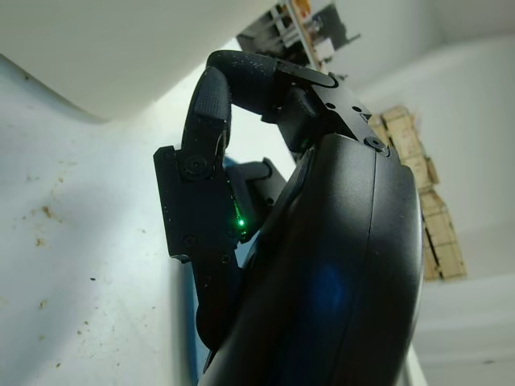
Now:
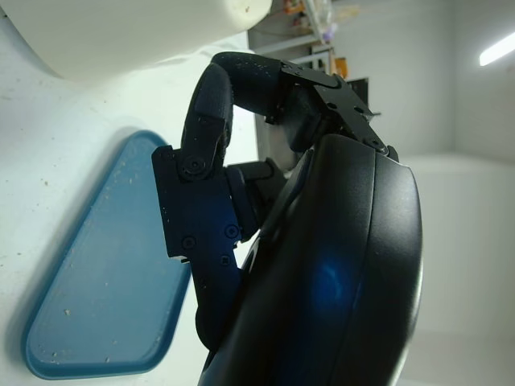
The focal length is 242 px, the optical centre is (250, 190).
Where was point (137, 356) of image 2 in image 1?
hidden
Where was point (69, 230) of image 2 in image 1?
hidden
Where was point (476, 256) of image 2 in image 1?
out of view
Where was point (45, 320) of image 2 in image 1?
hidden
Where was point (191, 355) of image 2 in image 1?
hidden
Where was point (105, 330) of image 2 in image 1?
hidden
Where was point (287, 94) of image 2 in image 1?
on the gripper
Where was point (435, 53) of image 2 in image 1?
out of view
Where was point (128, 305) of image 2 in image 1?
hidden
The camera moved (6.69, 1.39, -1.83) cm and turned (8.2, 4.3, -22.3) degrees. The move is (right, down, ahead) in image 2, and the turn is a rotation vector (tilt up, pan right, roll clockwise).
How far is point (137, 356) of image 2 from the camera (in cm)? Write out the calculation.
Match in image 1: hidden, so can't triangulate
Depth by eye ~ 25.0 cm
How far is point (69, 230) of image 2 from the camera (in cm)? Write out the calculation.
Match in image 1: hidden, so can't triangulate
Depth by eye ~ 20.4 cm
